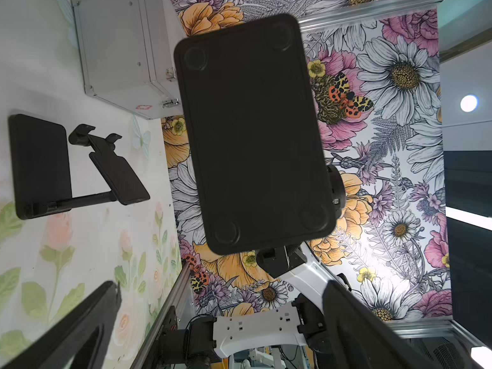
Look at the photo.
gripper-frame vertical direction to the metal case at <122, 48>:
up
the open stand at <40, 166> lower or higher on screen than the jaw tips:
higher
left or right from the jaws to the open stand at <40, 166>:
left
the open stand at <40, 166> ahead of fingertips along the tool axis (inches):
7.0
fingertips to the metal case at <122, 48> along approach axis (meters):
0.352
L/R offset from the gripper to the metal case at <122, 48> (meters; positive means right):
-0.170
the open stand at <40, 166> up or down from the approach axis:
down
